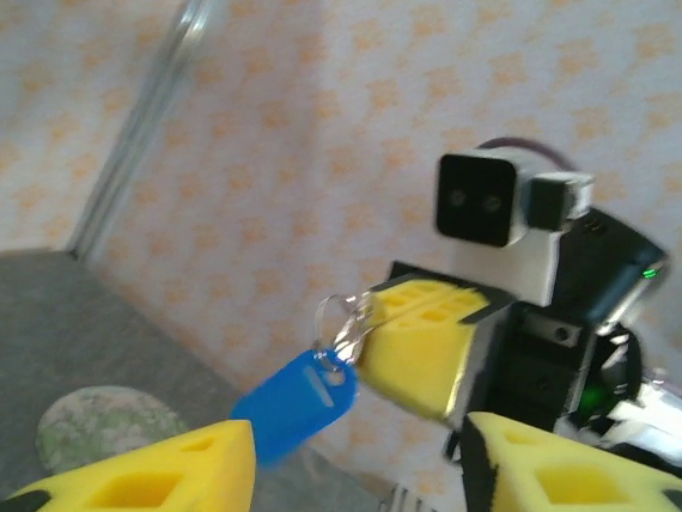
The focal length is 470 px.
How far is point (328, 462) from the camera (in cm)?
76.3
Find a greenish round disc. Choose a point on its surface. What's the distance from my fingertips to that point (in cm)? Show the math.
Where the fingertips would meet: at (360, 438), depth ≈ 9.4 cm
Greenish round disc: at (103, 419), depth ≈ 57.7 cm
Ahead = object depth − fingertip depth = 57.7 − 9.4 = 48.3 cm
Right of the fingertips ≈ -31.2 cm
Down from the fingertips ≈ 15.7 cm
Straight-line distance = √(ahead² + right² + down²) = √(48.3² + (-31.2)² + 15.7²) = 59.6 cm
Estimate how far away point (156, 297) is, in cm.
89.0
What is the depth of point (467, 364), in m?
0.168
